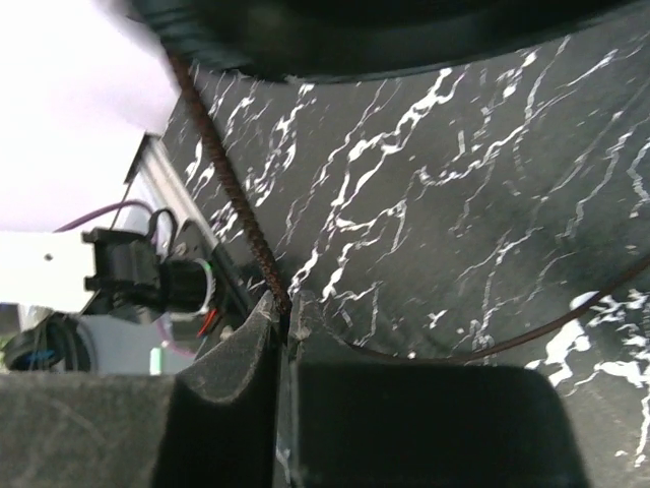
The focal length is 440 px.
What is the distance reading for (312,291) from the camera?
1.327 ft

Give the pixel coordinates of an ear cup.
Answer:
(389, 42)

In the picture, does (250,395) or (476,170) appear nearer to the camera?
(250,395)

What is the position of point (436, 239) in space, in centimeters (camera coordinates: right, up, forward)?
(8.1, 0.3, 32.6)

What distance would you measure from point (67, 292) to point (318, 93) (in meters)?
0.295

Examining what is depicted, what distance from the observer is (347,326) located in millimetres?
371

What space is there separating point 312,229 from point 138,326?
0.365 meters

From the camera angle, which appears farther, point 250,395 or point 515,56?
point 515,56

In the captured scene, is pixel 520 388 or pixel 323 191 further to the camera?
pixel 323 191

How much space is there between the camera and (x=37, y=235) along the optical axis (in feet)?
1.238

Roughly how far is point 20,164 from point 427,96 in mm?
579

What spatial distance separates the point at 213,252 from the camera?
52.6 cm

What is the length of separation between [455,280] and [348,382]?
0.960ft

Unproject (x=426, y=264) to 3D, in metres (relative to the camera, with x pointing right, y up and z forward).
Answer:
(0.075, -0.015, 0.329)

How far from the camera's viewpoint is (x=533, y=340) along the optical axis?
0.893 ft

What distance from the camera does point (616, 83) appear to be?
0.260 meters

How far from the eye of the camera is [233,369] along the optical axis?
80mm

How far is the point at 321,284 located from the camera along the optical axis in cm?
39.8
